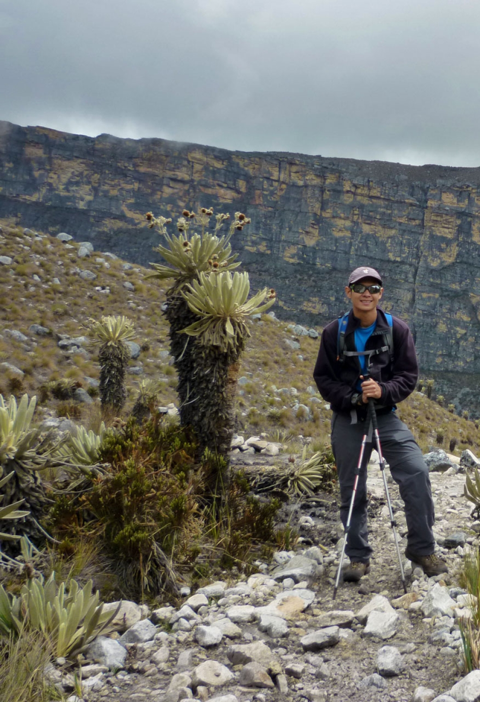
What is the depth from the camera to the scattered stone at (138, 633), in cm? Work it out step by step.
Edges: (122, 644), (151, 622)
Real size parallel to the image plane ≈ 20.2 cm
Apparent size = sqrt((151 - 122)^2 + (644 - 622)^2) = 36 px
Focal length ≈ 520 px
Depth = focal length * real size / apparent size = 520 * 20.2 / 36 = 291.8 cm
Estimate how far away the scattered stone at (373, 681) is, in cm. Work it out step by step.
Edges: (356, 684), (386, 684)
Real size parallel to the image plane ≈ 13.2 cm
Apparent size = 386 - 356 = 30 px
Depth = focal length * real size / apparent size = 520 * 13.2 / 30 = 228.8 cm
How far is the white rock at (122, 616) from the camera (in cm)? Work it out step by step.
Edges: (101, 615), (141, 615)
Real size parallel to the image plane ≈ 23.6 cm
Apparent size = 141 - 101 = 40 px
Depth = focal length * real size / apparent size = 520 * 23.6 / 40 = 306.8 cm
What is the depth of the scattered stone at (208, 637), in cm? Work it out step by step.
Edges: (193, 635), (222, 635)
Real size parallel to the image plane ≈ 15.5 cm
Apparent size = 222 - 193 = 29 px
Depth = focal length * real size / apparent size = 520 * 15.5 / 29 = 277.9 cm
